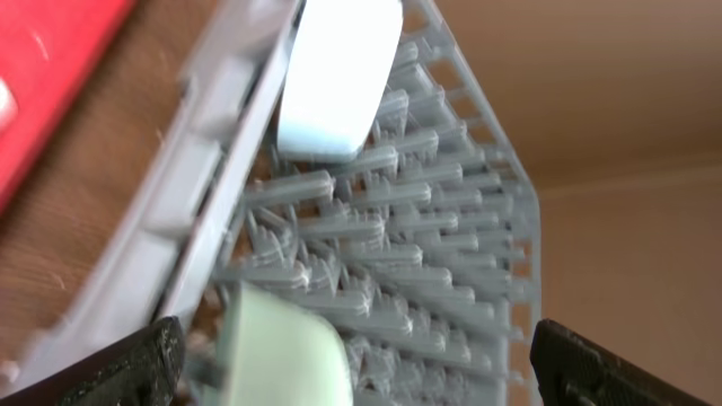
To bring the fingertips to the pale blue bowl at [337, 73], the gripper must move 1cm to the left, 5cm up and 12cm forward.
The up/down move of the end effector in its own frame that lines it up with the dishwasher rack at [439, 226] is 13cm down.
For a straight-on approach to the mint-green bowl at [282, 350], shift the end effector 3cm to the left and 3cm down.
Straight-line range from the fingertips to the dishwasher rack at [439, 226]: 34cm.
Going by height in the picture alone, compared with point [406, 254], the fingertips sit lower.
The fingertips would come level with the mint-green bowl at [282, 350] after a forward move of 3cm.
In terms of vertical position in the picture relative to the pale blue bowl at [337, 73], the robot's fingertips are further down.
